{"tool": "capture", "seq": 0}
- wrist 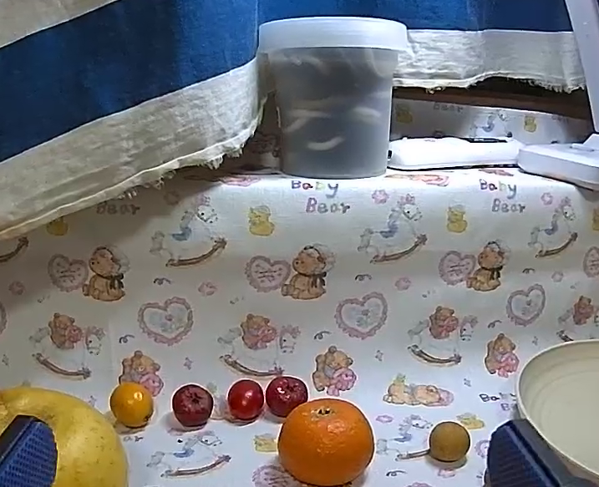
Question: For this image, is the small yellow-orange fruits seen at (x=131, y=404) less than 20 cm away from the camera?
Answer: no

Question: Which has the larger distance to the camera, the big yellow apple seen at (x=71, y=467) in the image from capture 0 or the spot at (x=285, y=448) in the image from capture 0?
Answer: the spot at (x=285, y=448) in the image from capture 0

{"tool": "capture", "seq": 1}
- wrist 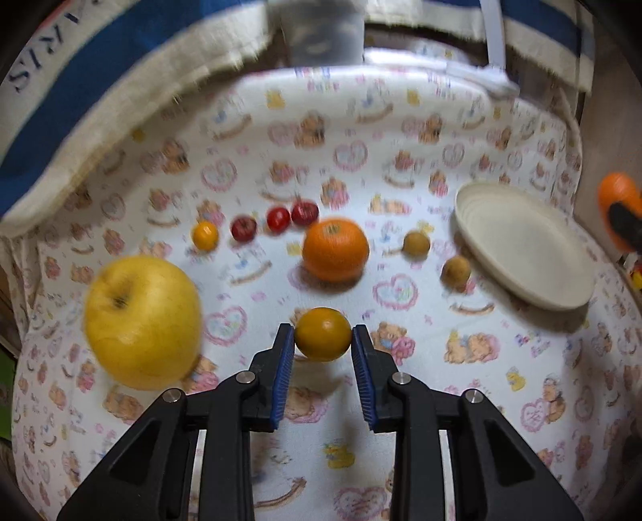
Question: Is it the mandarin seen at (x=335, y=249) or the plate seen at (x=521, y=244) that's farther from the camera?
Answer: the plate

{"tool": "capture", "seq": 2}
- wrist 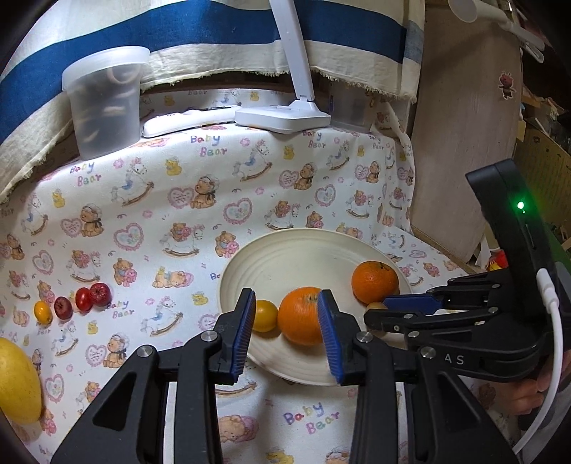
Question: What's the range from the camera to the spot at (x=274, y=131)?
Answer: 22.6 cm

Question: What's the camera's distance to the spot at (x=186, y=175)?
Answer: 19.9 cm

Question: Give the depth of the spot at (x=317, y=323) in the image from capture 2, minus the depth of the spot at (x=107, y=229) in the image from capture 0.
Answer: -16.4 cm

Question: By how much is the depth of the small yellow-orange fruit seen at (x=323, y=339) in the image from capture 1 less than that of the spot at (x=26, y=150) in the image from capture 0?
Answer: 14.6 cm

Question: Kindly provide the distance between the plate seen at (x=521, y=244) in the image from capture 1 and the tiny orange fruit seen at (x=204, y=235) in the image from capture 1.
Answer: 33.1 cm

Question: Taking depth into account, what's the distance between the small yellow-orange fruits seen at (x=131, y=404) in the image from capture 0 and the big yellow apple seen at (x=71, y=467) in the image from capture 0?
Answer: 12.4 cm

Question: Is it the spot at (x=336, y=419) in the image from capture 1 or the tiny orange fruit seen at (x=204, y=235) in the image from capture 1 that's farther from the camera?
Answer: the tiny orange fruit seen at (x=204, y=235) in the image from capture 1

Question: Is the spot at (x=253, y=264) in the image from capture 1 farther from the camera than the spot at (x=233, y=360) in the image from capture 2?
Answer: yes

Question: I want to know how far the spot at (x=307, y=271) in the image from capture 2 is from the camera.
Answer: 24.9 cm

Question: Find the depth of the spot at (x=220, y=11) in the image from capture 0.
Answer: 27.4 cm

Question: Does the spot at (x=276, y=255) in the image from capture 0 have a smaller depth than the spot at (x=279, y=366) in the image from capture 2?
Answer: no

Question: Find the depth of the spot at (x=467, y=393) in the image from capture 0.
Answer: 34.2 cm

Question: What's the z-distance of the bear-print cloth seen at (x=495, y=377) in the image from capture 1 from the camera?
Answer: 12.7 cm

